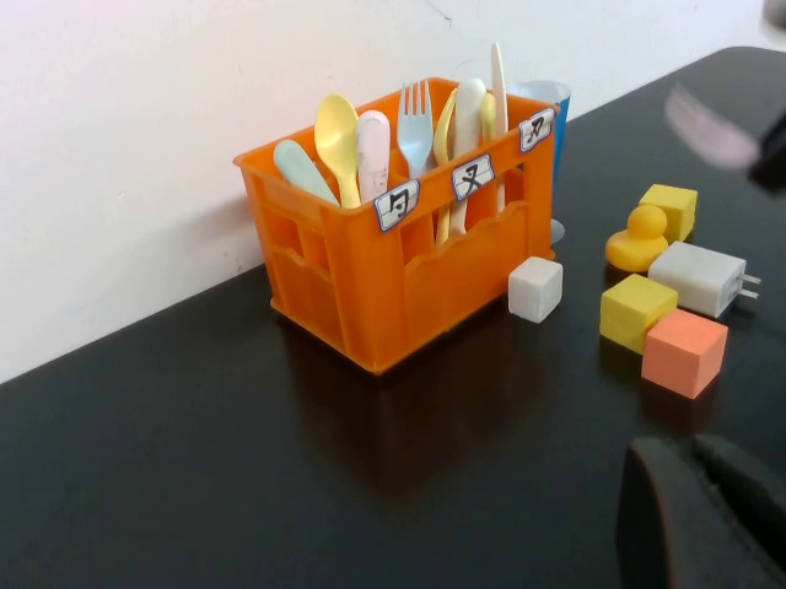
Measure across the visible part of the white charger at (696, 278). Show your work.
Actual size ≈ 7.5 cm
Endpoints: (651, 266), (756, 296)
Apparent size = sqrt((756 - 651)^2 + (296 - 266)^2) = 109 px
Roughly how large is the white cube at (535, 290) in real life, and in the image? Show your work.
Actual size ≈ 5.0 cm
Endpoints: (535, 257), (535, 322)
Apparent size = 322 - 257 = 65 px
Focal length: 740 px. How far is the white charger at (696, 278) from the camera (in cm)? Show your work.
Depth = focal length * actual size / apparent size = 740 * 7.5 / 109 = 50.9 cm
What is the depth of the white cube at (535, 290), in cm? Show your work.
Depth = focal length * actual size / apparent size = 740 * 5.0 / 65 = 56.9 cm
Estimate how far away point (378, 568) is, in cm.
39.1
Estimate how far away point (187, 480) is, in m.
0.462
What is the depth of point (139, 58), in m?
0.545
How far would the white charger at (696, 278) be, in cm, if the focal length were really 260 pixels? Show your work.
Depth = focal length * actual size / apparent size = 260 * 7.5 / 109 = 17.9 cm
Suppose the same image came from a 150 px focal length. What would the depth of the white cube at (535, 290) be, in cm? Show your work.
Depth = focal length * actual size / apparent size = 150 * 5.0 / 65 = 11.5 cm
